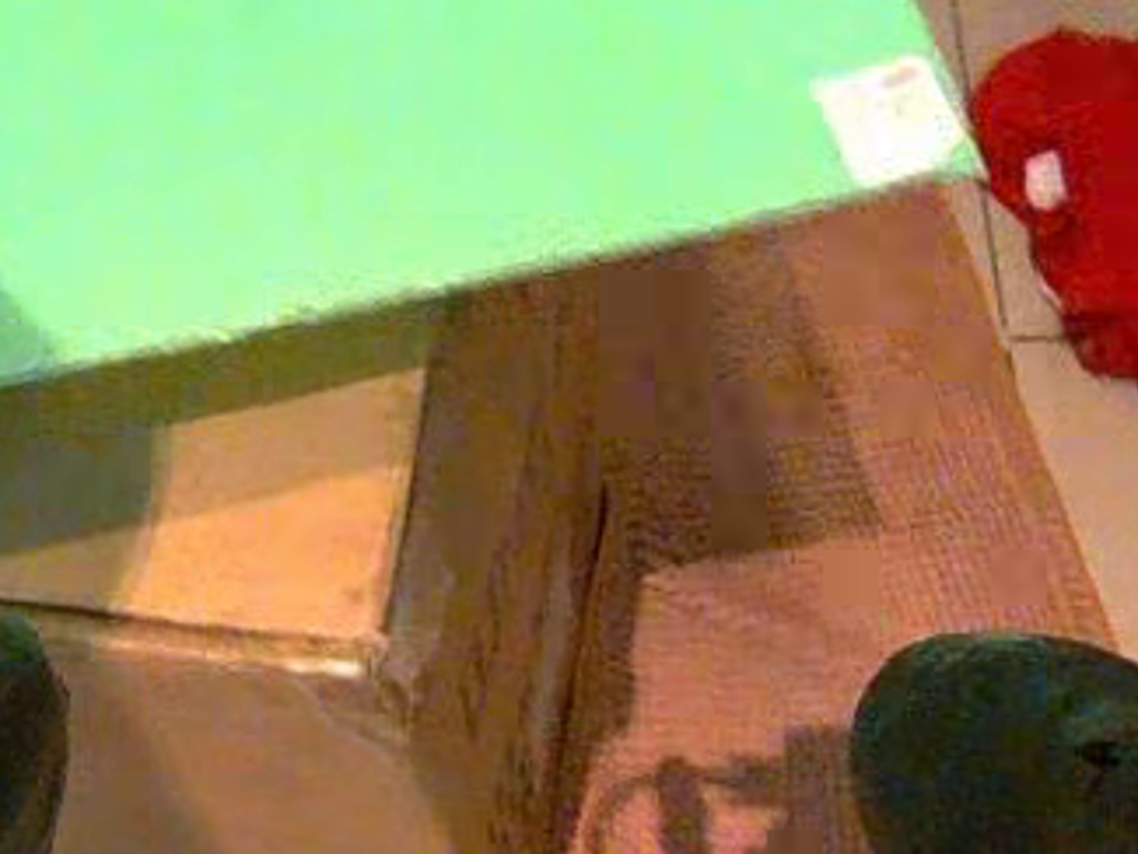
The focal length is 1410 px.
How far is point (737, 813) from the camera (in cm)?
73.8
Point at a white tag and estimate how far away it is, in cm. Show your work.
Location: (891, 117)
Endpoints: (839, 141), (945, 94)
Size in pixels = √((945 − 839)² + (141 − 94)²) = 116 px
Physical size ≈ 2.3 cm
Depth = focal length × physical size ÷ size in pixels = 1410 × 2.3 ÷ 116 = 28.0 cm
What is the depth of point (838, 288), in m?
0.859
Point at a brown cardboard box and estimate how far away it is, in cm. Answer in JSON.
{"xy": [292, 554], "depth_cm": 30.7}
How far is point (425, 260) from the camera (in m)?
0.278
